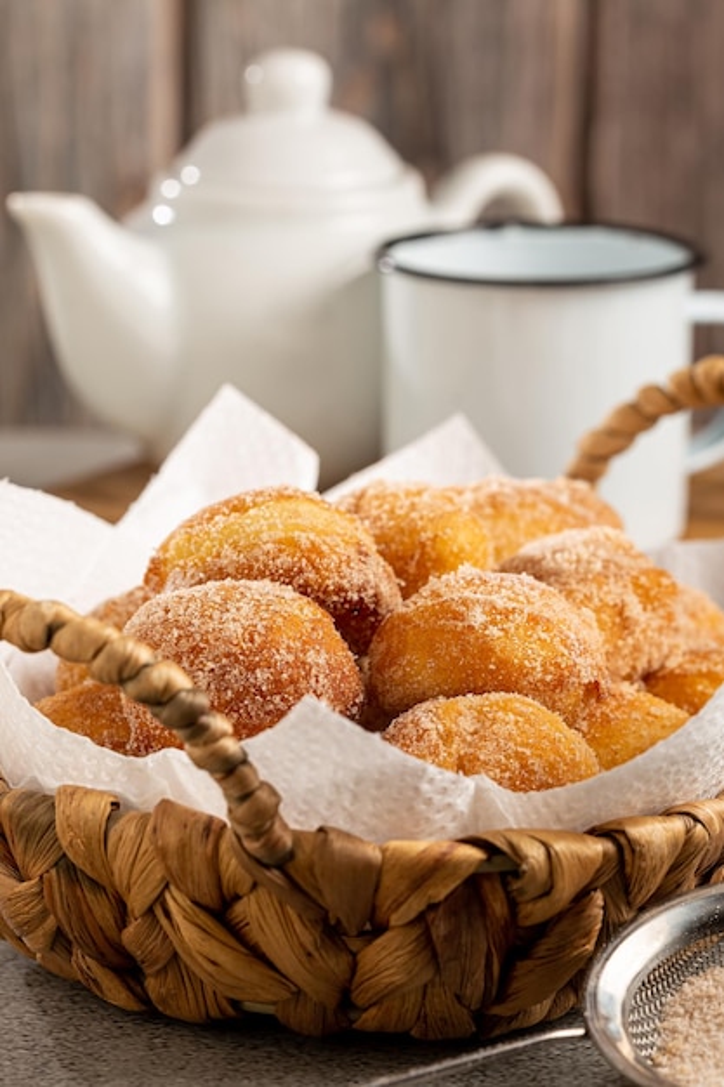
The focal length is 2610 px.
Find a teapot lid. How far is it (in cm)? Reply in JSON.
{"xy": [285, 141], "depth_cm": 83.4}
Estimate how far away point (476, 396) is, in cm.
79.2
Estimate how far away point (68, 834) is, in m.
0.524
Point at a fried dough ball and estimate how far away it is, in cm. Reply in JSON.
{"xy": [283, 556], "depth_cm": 56.0}
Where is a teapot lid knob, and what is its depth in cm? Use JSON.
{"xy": [287, 82], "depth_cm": 83.5}
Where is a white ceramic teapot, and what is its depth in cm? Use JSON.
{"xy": [252, 268], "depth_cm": 82.6}
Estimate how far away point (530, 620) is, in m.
0.550
